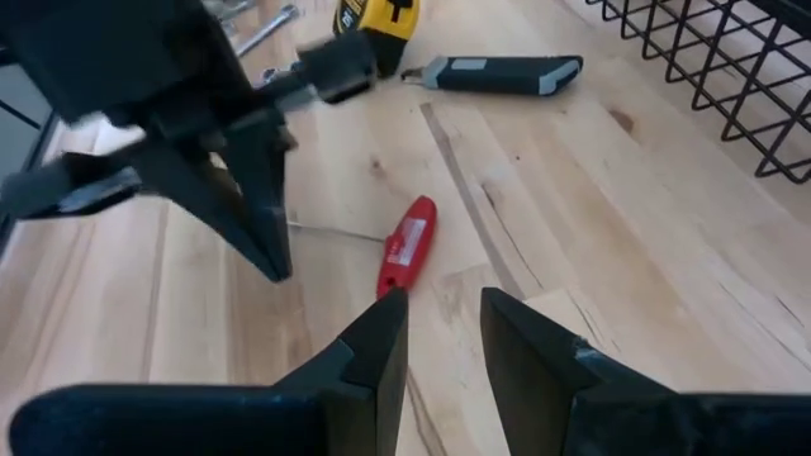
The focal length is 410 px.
The red-handled screwdriver at <406, 245> lies roughly one hundred forty-nine millimetres from the fingertips.
